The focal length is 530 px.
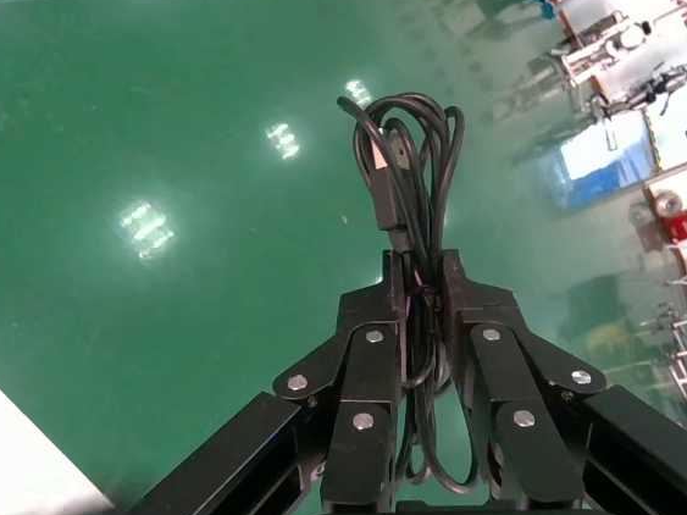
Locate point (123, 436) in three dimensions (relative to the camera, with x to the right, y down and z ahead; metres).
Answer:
(-0.190, 0.156, 0.477)

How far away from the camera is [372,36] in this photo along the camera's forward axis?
1.15 metres

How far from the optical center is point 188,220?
0.61 meters

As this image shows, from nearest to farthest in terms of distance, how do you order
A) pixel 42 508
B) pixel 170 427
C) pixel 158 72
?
pixel 42 508, pixel 170 427, pixel 158 72

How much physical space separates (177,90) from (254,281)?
24.9 centimetres

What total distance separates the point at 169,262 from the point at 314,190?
29.2 cm

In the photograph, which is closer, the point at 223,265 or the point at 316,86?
the point at 223,265

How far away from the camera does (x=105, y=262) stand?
519mm

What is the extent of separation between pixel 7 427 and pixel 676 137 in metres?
5.17

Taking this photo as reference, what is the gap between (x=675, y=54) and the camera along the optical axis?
4.59m

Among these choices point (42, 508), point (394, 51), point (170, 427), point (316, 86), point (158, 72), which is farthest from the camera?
point (394, 51)

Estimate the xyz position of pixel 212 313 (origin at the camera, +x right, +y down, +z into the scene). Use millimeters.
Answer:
(-140, 60, 592)

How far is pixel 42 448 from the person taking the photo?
42.8cm

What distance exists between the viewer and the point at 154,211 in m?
0.58

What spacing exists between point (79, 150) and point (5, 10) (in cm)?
14.7

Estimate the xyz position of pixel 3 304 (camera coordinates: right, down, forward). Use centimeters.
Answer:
(-26.9, 3.7, 44.4)

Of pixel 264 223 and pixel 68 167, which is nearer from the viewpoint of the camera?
pixel 68 167

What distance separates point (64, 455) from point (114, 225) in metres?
0.21

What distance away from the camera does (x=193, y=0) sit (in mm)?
743

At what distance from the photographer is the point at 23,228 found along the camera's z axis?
47.6 cm

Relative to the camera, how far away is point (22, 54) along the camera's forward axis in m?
0.53

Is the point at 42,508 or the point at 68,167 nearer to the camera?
the point at 42,508

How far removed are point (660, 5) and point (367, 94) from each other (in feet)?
16.71
